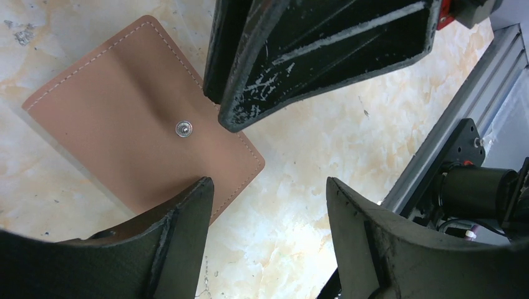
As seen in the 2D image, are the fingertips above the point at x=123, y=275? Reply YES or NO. YES
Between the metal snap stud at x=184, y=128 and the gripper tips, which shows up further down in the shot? the gripper tips
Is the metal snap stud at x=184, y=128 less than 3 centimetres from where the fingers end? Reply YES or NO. NO
